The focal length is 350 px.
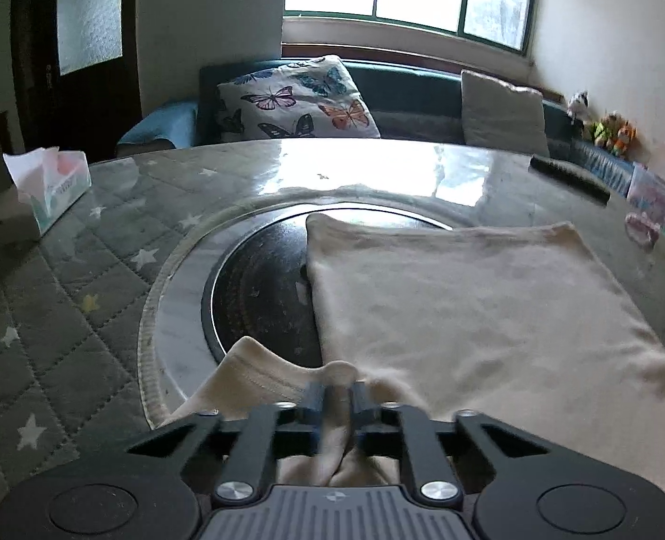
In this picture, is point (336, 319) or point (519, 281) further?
point (519, 281)

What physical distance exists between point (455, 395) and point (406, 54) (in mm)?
2330

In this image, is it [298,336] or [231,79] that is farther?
[231,79]

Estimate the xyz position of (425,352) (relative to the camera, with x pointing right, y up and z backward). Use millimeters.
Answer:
(55, -48, -197)

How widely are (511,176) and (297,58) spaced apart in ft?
5.29

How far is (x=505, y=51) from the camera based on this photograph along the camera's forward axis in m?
2.22

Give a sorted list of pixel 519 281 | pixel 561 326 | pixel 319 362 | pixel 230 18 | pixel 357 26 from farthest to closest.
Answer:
pixel 357 26
pixel 230 18
pixel 519 281
pixel 561 326
pixel 319 362

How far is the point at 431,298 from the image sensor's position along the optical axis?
0.23 meters

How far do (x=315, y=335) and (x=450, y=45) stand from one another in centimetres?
277.3

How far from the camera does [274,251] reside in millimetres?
274

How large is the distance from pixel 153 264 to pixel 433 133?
6.062ft

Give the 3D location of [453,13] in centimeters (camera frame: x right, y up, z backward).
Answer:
(92.6, 205.8, -210.0)

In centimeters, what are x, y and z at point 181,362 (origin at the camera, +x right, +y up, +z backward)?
(-8.7, -5.1, -18.4)

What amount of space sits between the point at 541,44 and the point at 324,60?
81.73 inches

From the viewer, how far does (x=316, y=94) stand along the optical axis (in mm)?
1397

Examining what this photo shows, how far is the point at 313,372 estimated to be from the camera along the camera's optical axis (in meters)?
0.17

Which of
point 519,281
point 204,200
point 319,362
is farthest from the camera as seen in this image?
point 204,200

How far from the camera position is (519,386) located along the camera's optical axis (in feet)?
0.58

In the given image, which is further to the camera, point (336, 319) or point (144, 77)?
point (144, 77)

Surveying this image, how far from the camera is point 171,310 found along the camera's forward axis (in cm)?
21.6

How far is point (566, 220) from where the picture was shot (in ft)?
1.23

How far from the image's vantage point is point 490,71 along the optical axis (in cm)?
227.1

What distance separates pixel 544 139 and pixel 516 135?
0.23 metres
